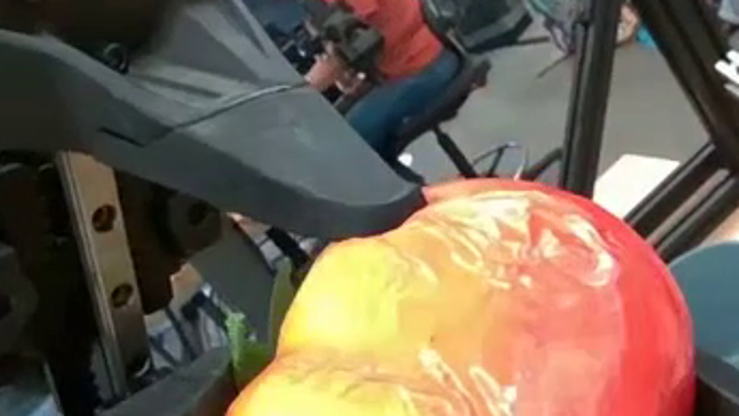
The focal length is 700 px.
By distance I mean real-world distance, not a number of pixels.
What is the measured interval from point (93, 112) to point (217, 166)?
0.077 feet

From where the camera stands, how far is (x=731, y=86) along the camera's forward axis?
52.8cm

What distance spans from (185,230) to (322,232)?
0.268 feet

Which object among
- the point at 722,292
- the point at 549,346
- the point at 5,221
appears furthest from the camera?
the point at 722,292

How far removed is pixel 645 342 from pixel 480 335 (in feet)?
0.068

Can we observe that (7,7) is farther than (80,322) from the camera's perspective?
No

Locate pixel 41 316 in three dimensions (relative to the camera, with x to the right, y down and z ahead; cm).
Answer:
(-7.2, 2.4, 15.3)

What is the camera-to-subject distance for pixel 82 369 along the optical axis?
0.533ft

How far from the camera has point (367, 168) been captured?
0.105m

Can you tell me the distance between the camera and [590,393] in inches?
3.14

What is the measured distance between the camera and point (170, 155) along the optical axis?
0.354 ft

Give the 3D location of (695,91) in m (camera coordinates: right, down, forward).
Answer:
(0.256, -0.091, 0.546)

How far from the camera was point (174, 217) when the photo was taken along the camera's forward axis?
16.7 cm

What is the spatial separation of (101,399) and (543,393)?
12.5cm

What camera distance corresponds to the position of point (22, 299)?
149mm

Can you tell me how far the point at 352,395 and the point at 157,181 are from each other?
5.1 cm

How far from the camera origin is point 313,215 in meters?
0.100

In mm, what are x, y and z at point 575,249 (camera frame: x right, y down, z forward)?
(27, 6, 91)

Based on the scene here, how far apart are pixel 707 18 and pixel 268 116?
1.673ft

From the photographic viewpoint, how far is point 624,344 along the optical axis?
3.28 inches

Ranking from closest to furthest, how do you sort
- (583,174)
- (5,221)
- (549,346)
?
(549,346)
(5,221)
(583,174)

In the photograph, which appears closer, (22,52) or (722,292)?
(22,52)

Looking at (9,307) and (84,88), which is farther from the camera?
(9,307)
